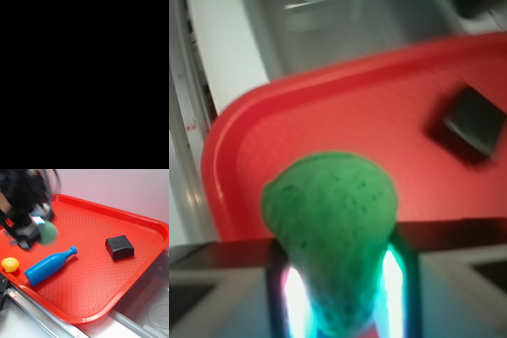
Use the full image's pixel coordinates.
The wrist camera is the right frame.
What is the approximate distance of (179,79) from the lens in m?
0.155

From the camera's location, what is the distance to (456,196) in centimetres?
16.6

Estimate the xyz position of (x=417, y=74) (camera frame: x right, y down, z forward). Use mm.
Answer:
(62, -73, 177)

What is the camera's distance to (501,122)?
0.519ft

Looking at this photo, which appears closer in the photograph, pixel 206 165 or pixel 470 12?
pixel 206 165

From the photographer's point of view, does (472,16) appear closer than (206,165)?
No

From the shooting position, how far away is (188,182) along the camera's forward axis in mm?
147

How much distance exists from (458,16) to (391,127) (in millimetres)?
137

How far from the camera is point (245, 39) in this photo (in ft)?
0.593

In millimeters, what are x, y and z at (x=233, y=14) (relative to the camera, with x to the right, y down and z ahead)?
(-86, -126, 182)

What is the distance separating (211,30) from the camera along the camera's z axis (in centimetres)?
17.8

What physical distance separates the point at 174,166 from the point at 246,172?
0.045 metres

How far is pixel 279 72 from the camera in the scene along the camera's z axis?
179mm

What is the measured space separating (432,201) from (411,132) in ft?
0.171

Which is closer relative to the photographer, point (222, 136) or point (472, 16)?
point (222, 136)

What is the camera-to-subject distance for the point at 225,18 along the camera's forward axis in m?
0.181

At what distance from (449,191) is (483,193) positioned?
29mm
